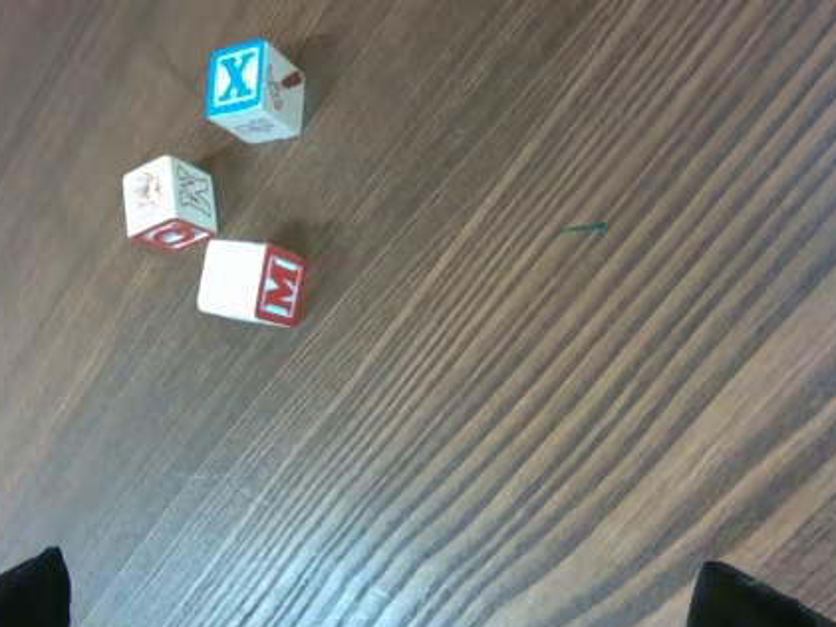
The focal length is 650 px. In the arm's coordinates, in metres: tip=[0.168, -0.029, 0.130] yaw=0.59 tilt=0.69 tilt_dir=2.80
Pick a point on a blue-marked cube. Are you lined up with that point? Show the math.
Blue-marked cube: at (255, 100)
Going straight down, the gripper lands at: (561, 499)
Gap right in the picture ~ -0.113 m
Gap up in the picture ~ 0.155 m
Picture right, in the arm's axes = (cos(yaw), sin(yaw)) = (cos(0.59), sin(0.59)) = (0.831, 0.556)
Picture up, in the arm's axes = (-sin(yaw), cos(yaw)) = (-0.556, 0.831)
Move = gap right * picture right + gap up * picture up = -0.113 * (0.831, 0.556) + 0.155 * (-0.556, 0.831) = (-0.180, 0.066) m
Goal = tip + move = (0.168, -0.029) + (-0.180, 0.066) = (-0.012, 0.037) m
Length of the move = sqrt((-0.180)**2 + 0.066**2) = 0.192 m
Lined up (within 0.02 m)? 0.192 >= 0.02, so no
